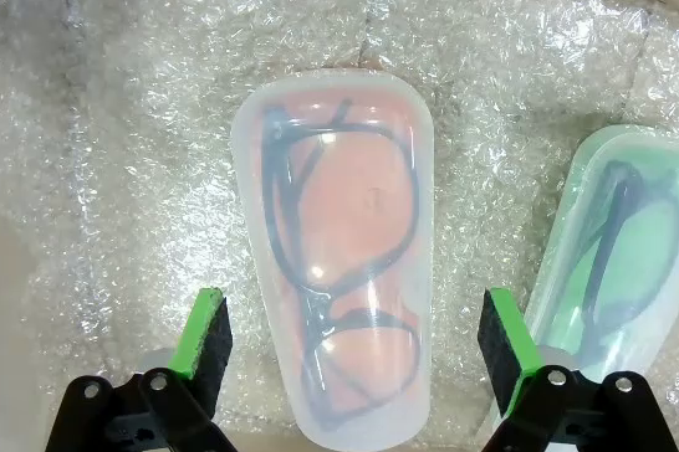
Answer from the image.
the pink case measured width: 69 mm.
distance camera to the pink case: 163 mm.
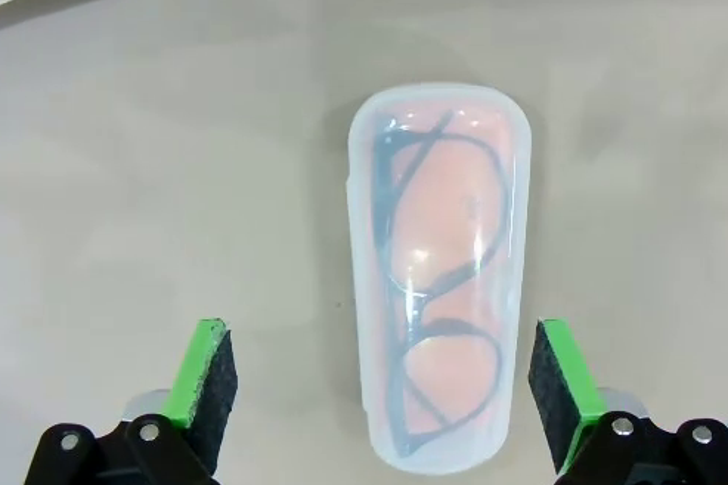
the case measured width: 69 mm.
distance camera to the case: 215 mm.
